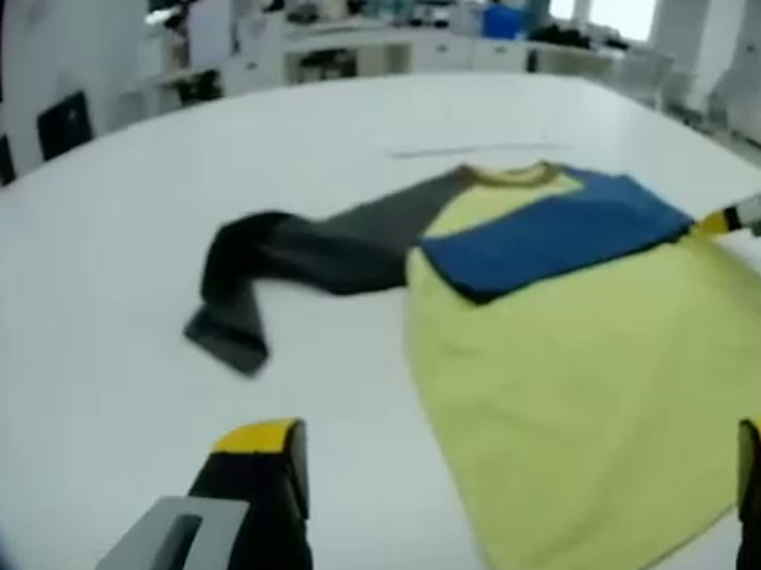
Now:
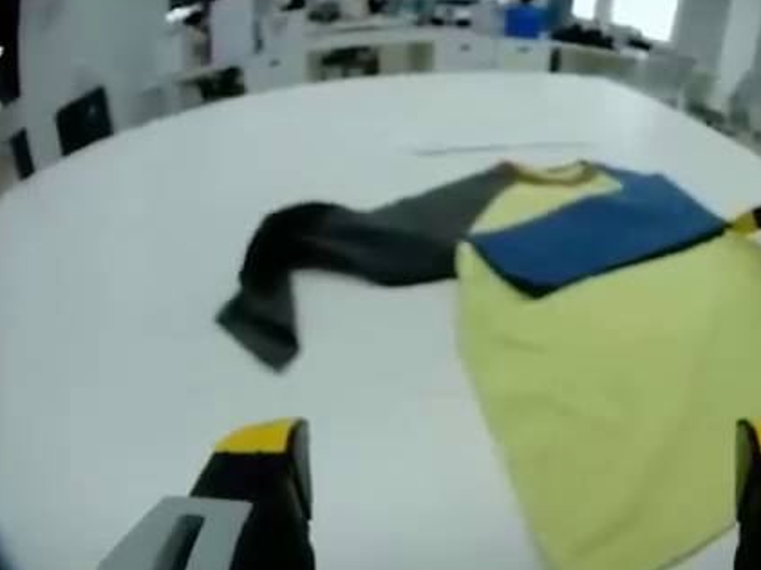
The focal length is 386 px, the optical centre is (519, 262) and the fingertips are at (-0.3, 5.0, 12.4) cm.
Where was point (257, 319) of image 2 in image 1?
[225, 328]
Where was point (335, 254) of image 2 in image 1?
[289, 263]
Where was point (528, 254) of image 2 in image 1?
[478, 259]
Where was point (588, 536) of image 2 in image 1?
[541, 548]
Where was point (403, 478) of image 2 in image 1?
[358, 488]
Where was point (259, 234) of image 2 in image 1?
[215, 246]
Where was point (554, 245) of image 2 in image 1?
[506, 249]
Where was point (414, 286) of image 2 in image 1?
[365, 295]
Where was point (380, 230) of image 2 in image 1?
[331, 239]
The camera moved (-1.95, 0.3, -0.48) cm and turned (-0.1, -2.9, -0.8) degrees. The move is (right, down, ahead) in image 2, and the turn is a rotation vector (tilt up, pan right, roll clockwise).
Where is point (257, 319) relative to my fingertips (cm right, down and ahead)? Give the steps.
Same point in image 1: (225, 328)
Lens distortion: too large to triangulate
Depth ≈ 22.5 cm
Right of the camera ≈ -18.5 cm
Down from the camera ≈ 4.0 cm
Offset = (right, down, depth) - fingertips = (-18.5, 4.0, 22.5) - (-0.3, 5.0, 12.4) = (-18.2, -1.0, 10.1) cm
Is that point where the fingertips would close? no
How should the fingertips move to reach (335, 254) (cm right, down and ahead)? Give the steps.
Same point in image 1: (289, 263)
Lens distortion: too large to triangulate
Depth ≈ 28.2 cm
Right of the camera ≈ -14.7 cm
Down from the camera ≈ -0.7 cm
Offset = (right, down, depth) - fingertips = (-14.7, -0.7, 28.2) - (-0.3, 5.0, 12.4) = (-14.4, -5.7, 15.8) cm
Is that point where the fingertips would close? no
